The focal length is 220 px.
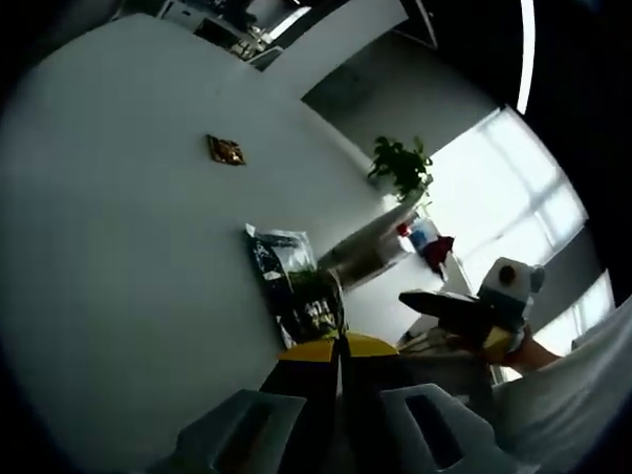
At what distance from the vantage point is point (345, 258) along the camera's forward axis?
1.023 ft

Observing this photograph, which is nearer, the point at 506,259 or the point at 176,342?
the point at 176,342

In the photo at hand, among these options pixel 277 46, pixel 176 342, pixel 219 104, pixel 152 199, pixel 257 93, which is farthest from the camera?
pixel 277 46

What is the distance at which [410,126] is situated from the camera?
7.900 ft

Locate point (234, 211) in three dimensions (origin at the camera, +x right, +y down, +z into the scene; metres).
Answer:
(-0.101, -0.031, 0.260)

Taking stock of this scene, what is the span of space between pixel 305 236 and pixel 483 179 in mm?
2554

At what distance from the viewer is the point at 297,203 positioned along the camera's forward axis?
387mm

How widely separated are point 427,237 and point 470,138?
1912mm

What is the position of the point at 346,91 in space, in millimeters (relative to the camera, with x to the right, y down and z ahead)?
(451, -2255, 2888)

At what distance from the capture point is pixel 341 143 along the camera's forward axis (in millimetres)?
1127

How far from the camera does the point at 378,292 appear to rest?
17.11 inches

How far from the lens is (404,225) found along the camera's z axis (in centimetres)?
31.3

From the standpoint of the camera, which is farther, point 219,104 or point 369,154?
point 369,154

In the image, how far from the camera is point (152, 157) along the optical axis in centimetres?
19.4

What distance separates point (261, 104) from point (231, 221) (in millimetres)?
492

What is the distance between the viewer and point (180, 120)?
0.859ft

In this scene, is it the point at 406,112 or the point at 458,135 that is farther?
the point at 406,112

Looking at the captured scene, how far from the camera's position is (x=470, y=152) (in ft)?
6.581

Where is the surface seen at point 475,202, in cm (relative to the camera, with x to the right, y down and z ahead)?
(177.1, -37.5, 198.3)

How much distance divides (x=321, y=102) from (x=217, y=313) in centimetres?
370.2

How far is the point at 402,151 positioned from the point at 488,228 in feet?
5.717

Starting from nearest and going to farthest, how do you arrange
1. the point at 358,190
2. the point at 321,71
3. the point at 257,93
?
the point at 257,93 < the point at 358,190 < the point at 321,71

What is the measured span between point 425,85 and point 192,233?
3.358 m
